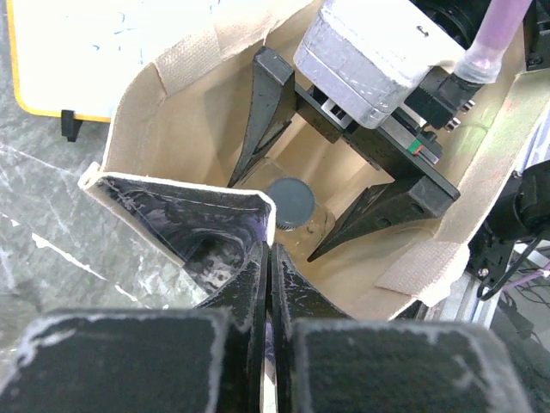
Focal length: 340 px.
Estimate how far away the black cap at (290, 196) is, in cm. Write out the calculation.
Real size ≈ 3.4 cm
Opposite edges: (284, 178), (300, 225)
Apparent size = √((300 - 284)² + (225 - 178)²) = 50 px
Depth = focal length × real size / apparent size = 340 × 3.4 / 50 = 23.1 cm
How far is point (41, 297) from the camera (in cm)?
36.9
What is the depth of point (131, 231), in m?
0.408
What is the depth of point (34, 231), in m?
0.386
